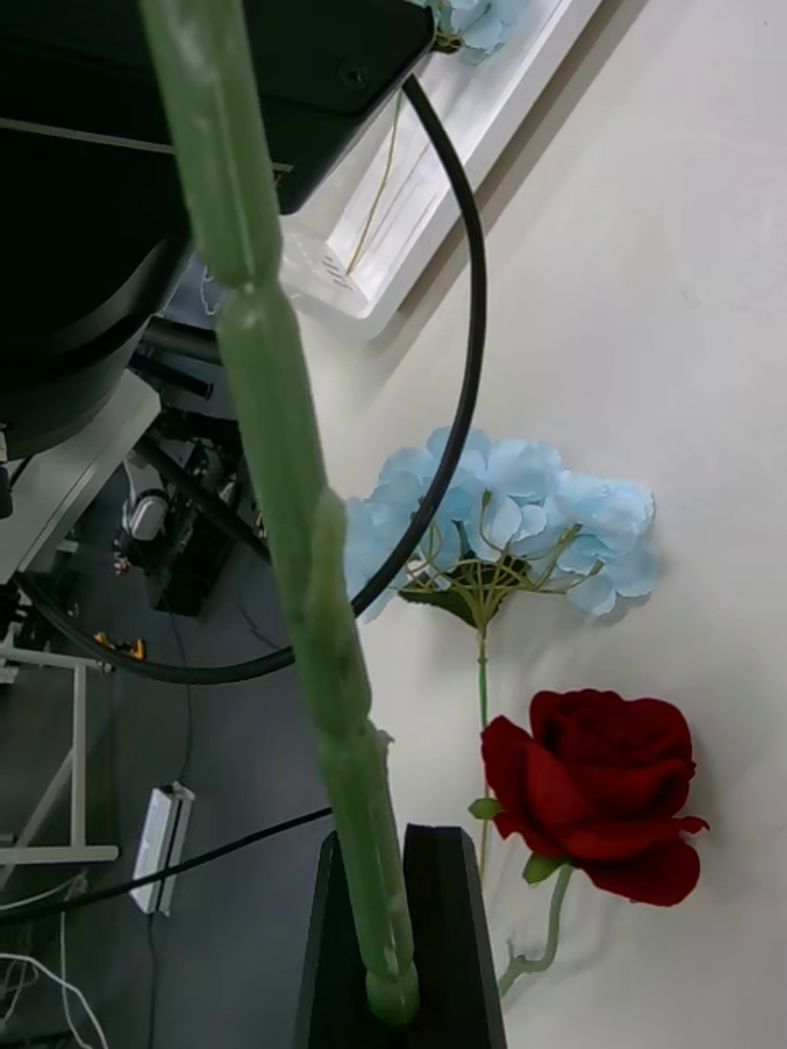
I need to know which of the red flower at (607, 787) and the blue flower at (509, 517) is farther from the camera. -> The blue flower is deeper.
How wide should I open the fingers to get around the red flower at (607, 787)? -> The red flower at (607, 787): about 7.6 centimeters.
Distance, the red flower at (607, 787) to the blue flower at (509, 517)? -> 13.0 centimeters
